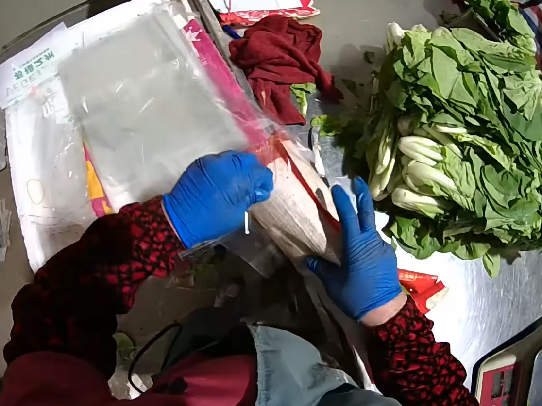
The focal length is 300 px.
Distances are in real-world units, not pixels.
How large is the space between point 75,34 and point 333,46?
2.006 feet

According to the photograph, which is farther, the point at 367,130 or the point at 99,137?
the point at 367,130

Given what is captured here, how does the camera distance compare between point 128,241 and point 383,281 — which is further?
point 383,281

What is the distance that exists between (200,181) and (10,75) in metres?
0.606

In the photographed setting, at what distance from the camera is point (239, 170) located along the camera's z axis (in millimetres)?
286

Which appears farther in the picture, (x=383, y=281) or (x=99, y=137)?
(x=99, y=137)

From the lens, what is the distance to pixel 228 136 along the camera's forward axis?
477mm

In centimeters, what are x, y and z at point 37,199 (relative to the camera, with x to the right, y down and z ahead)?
(-42.9, -0.7, 42.7)

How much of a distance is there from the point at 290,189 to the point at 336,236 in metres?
0.076

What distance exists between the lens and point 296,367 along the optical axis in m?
0.278

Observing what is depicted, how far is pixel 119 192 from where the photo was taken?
0.444 meters

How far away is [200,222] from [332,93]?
409 mm

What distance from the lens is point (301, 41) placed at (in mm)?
558

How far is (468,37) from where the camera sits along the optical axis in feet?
1.420

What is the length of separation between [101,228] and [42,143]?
372 mm

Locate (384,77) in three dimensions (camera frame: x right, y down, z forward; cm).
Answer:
(19.5, -21.2, 45.0)

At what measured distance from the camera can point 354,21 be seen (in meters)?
0.616

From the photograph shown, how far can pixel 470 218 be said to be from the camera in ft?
1.443

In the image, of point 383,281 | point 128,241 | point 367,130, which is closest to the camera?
point 128,241

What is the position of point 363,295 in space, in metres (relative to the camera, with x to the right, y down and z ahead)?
(0.098, 0.097, 0.293)

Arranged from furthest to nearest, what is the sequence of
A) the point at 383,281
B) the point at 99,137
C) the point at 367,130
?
the point at 367,130 → the point at 99,137 → the point at 383,281

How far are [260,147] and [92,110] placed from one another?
1.184 feet

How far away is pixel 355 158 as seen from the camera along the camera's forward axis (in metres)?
0.537
